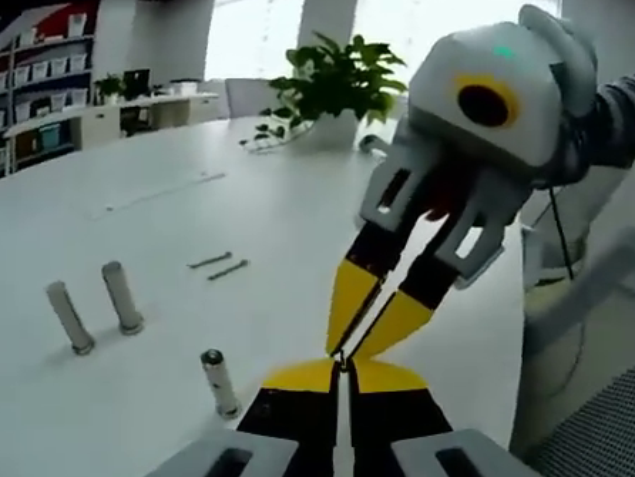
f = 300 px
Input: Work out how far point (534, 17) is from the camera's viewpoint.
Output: About 8.3 centimetres.
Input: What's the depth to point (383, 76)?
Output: That's 76.5 centimetres.
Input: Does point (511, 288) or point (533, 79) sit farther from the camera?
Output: That's point (511, 288).
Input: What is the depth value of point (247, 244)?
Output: I'd estimate 37.4 centimetres.
